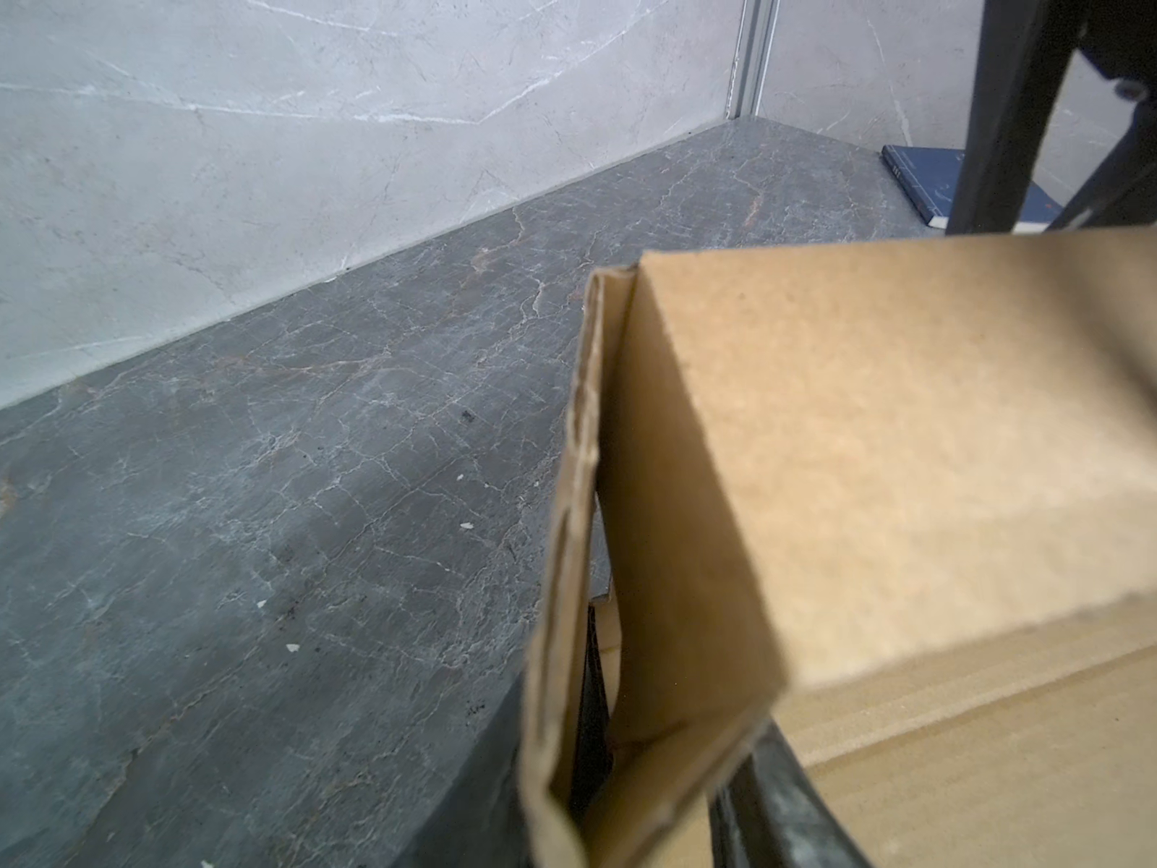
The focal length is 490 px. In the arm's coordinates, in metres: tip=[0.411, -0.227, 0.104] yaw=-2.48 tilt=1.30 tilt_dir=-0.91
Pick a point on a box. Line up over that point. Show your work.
Box: at (927, 534)
Spot straight below the gripper: (624, 807)
Gap right in the image ≈ 0.030 m
Gap up in the image ≈ -0.007 m (measured in the arm's xy plane; from this camera angle, the point appears above the landing spot)
Image right, in the arm's axes = (cos(yaw), sin(yaw)) = (cos(-2.48), sin(-2.48)) = (-0.789, -0.614)
Image up, in the arm's axes = (-sin(yaw), cos(yaw)) = (0.614, -0.789)
Move = gap right * image right + gap up * image up = 0.030 * (-0.789, -0.614) + (-0.007) * (0.614, -0.789) = (-0.028, -0.013) m
New position = tip + move = (0.411, -0.227) + (-0.028, -0.013) = (0.383, -0.240) m
Distance to move = sqrt((-0.028)^2 + (-0.013)^2) = 0.031 m
Lined up before moving (within 0.02 m)? 0.031 >= 0.02, so no
